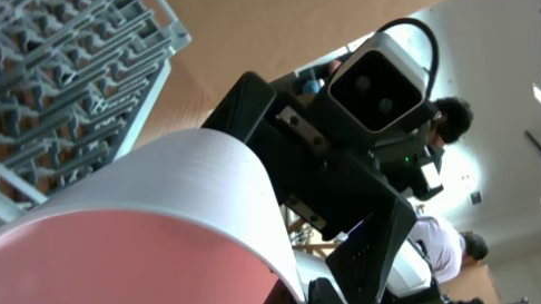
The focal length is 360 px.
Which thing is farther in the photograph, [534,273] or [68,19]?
[534,273]

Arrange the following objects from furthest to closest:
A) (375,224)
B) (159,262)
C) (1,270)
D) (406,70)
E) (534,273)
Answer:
(534,273) > (375,224) > (406,70) > (159,262) > (1,270)

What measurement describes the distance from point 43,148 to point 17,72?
0.15 m

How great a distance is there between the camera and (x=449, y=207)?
4.55m

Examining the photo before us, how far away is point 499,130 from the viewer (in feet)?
12.96

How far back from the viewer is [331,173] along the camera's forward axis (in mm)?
220

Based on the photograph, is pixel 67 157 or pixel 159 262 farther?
pixel 67 157

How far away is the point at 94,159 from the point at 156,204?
466 millimetres

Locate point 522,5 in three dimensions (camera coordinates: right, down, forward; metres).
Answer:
(2.397, -1.400, 3.287)

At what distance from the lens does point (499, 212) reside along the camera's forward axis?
450.9 cm

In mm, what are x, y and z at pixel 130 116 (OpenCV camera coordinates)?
(-206, -52, 558)

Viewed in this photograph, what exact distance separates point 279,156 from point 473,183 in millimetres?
4854

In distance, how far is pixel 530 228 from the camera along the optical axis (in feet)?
15.19

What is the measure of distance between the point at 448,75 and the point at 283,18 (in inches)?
135.55

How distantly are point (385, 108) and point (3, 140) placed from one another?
402 mm

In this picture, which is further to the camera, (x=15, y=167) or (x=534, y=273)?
(x=534, y=273)

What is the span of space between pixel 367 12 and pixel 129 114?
56.2 centimetres

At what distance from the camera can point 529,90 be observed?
3.68m

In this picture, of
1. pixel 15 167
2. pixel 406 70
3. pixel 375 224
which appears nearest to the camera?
pixel 406 70

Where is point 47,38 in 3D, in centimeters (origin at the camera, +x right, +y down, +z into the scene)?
(-30.0, -15.3, 51.6)

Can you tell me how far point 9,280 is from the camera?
0.09m

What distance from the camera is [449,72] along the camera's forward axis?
12.066ft

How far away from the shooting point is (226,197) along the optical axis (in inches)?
3.12
